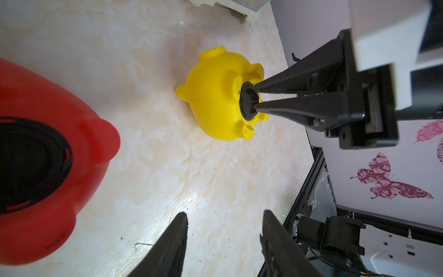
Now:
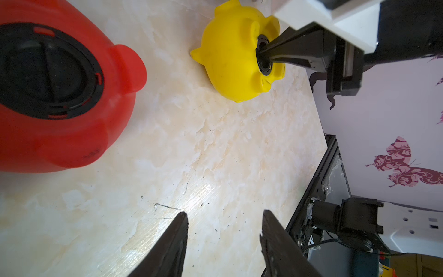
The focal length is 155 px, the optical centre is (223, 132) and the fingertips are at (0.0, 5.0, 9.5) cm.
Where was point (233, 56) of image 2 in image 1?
[216, 107]
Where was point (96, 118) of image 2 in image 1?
[62, 197]
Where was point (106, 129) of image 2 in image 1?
[73, 206]
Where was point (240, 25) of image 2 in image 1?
[223, 78]
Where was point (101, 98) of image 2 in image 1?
[68, 175]
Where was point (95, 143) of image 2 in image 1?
[60, 228]
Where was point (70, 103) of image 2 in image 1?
[33, 188]
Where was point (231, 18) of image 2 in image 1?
[214, 68]
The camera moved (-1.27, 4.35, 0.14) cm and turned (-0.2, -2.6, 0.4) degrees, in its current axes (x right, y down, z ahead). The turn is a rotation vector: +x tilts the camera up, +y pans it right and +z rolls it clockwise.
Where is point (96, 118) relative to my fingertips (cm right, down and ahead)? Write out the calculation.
Match in image 1: (62, 197)
Lens distortion: small
With the camera's turn undone = (62, 197) rotated by (0.2, 2.6, -0.4) degrees = (77, 195)
Disparity in y = 195 - 118 = 77 px
Pixels from centre = 195 - 132 = 63 px
Depth = (focal length * move down - pixels from centre * move ahead) / disparity = (155 * 4.35 - 63 * 0.14) / 77 = (674.25 - 8.82) / 77 = 665.43 / 77 = 8.6 cm
Right of the camera = (x - centre x) * depth / focal length = (96 - 223) * 8.6 / 155 = -7.0 cm
Down from the camera = (y - centre y) * depth / focal length = (118 - 132) * 8.6 / 155 = -0.8 cm
Offset = (right, down, depth) - fingertips = (-7.0, -0.8, 8.6) - (0.0, 5.0, 9.5) = (-7.0, -5.8, -0.9) cm
Between the fingers? no
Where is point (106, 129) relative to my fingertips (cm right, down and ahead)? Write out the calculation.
Match in image 1: (73, 206)
Lens distortion: small
With the camera's turn undone = (73, 206) rotated by (0.2, 2.6, -0.4) degrees = (87, 203)
Disparity in y = 203 - 129 = 74 px
Pixels from centre = 203 - 132 = 71 px
Depth = (focal length * move down - pixels from centre * move ahead) / disparity = (155 * 4.35 - 71 * 0.14) / 74 = (674.25 - 9.94) / 74 = 664.31 / 74 = 9.0 cm
Right of the camera = (x - centre x) * depth / focal length = (106 - 223) * 9.0 / 155 = -6.8 cm
Down from the camera = (y - centre y) * depth / focal length = (129 - 132) * 9.0 / 155 = -0.2 cm
Offset = (right, down, depth) - fingertips = (-6.8, -0.2, 9.0) - (0.0, 5.0, 9.5) = (-6.8, -5.2, -0.5) cm
Between the fingers? no
